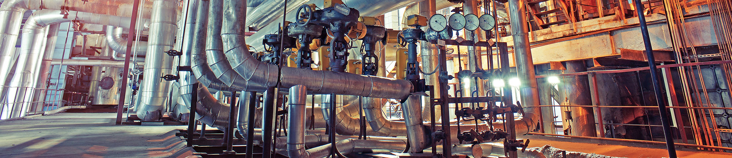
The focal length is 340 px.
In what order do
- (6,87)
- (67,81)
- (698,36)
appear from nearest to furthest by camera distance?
(698,36)
(6,87)
(67,81)

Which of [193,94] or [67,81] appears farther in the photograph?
[67,81]

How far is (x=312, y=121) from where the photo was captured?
5.75 meters

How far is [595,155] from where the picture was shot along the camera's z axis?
16.8 ft

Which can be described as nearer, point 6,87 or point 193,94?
point 193,94

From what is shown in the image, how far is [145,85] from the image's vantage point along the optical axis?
9336 millimetres

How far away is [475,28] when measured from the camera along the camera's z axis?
4934 millimetres

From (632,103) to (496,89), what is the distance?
9705 millimetres

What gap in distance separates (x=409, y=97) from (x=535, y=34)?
6.21 meters

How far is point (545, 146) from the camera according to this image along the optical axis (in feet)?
17.3

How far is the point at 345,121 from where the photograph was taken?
688cm

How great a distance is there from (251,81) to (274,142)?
2.38 ft

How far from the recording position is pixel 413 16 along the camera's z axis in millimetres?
5027

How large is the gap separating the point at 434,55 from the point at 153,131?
22.9 feet

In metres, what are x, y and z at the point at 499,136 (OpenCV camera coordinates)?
(1.89, 0.82, 4.73)

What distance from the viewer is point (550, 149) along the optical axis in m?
5.19

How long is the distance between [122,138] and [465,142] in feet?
19.2

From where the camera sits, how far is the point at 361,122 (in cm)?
542

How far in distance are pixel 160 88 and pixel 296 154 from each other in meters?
7.50

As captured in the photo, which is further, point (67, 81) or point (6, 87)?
point (67, 81)

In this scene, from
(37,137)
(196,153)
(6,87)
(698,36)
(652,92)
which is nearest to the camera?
(196,153)

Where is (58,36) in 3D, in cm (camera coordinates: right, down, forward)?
(-1882, -258, 2053)

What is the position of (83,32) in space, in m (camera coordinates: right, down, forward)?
(-14.76, -2.46, 17.53)
